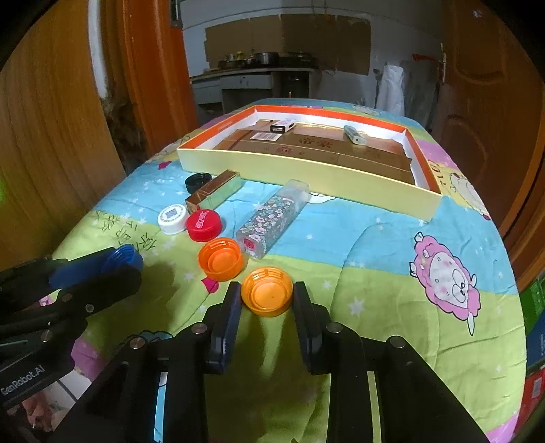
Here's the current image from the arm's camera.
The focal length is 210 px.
depth of the yellow-orange cap at (266,295)
Measure in cm. Just the number.
Answer:
11.7
the orange cap at (221,259) vs the teal tube at (354,135), which is further away
Answer:
teal tube
Hey, which is nearer the camera, the spot at pixel (412,295) or the white cap at (173,214)?
Answer:
spot at pixel (412,295)
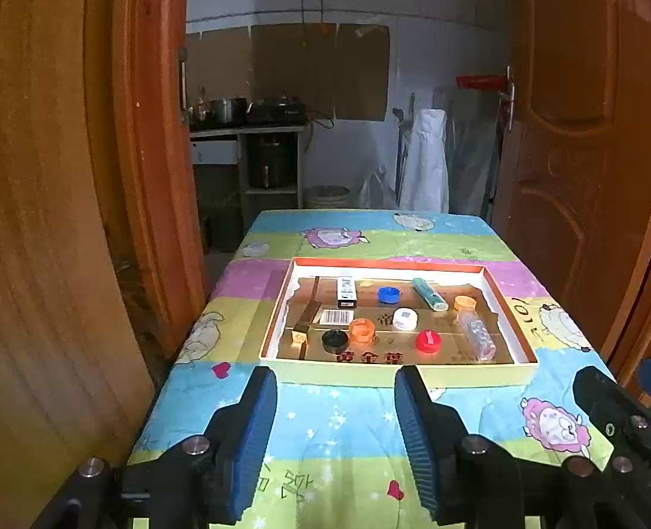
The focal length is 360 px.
depth of the bright cartoon-sheep cloth at (342,435)
Measure in cm. Just the number.
Answer:
30.4
the spot at pixel (433,49) vs the spot at pixel (40,277), which is further away
Answer:
spot at pixel (433,49)
Hey, which is nearer the camera, the spot at pixel (412,130) or the spot at pixel (218,52)?
Answer:
spot at pixel (412,130)
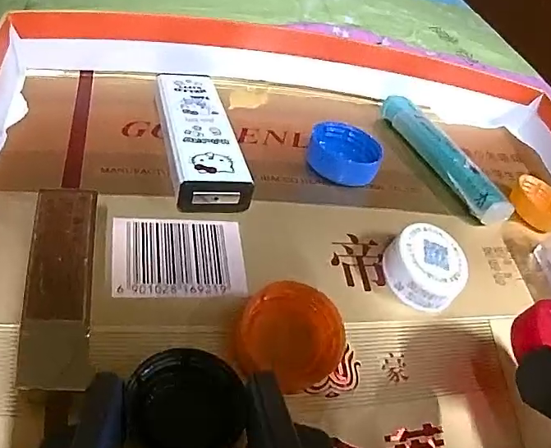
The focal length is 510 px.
depth of the black cap at (188,412)
Measure in cm. Just the number.
Answer:
11.7
the spot at pixel (445,360) vs the spot at pixel (75,41), which is further away
Answer:
spot at pixel (75,41)
Hey, which is nearer the camera, the spot at pixel (498,237) or the spot at pixel (533,45)?
Answer:
spot at pixel (498,237)
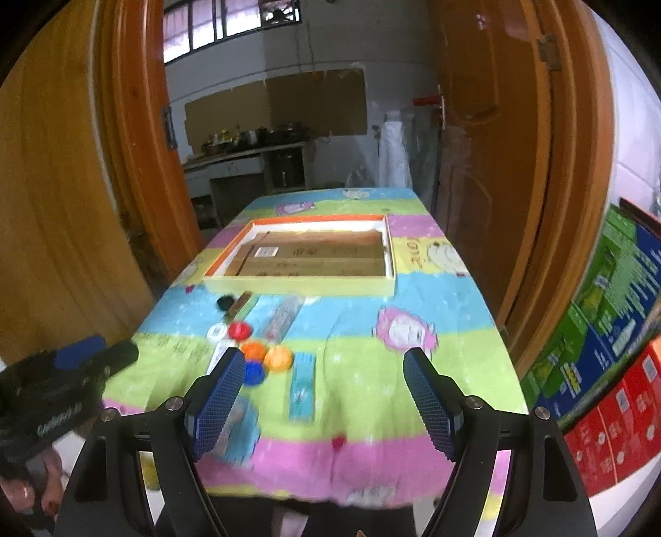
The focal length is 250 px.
depth of the spot at pixel (526,212)
Measure in cm. Just the number.
Answer:
48.1
the spot at pixel (176,312) vs the blue cap at (254,373), which is further away
Answer:
spot at pixel (176,312)
Hey, which is nearer the camera, the spot at pixel (277,427) or the spot at pixel (454,87)?
Answer:
spot at pixel (277,427)
